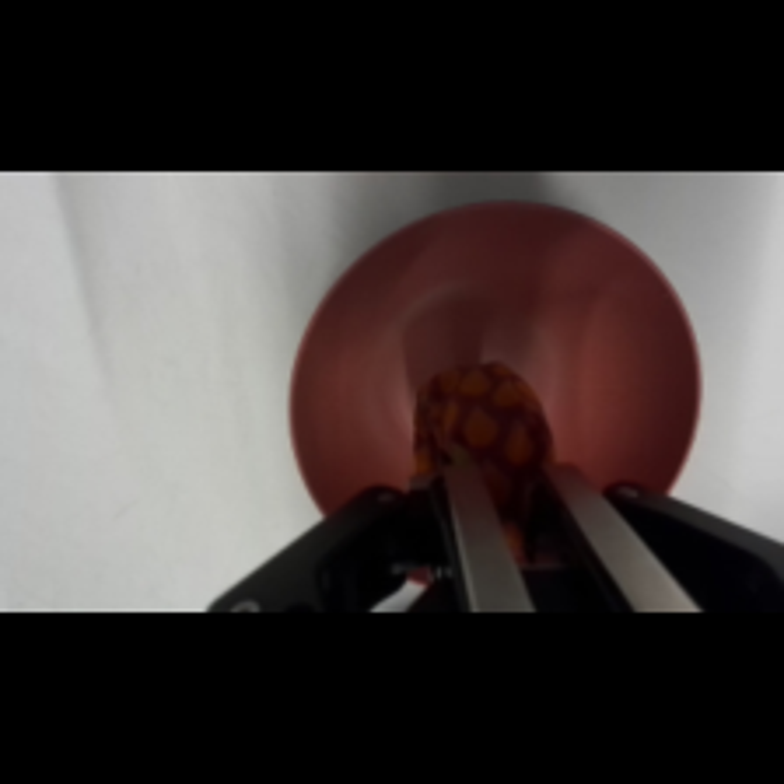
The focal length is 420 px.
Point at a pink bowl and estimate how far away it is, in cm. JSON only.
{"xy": [607, 348], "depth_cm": 20.7}
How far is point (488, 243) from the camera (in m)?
0.185
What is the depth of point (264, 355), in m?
0.233
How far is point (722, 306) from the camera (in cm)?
22.2
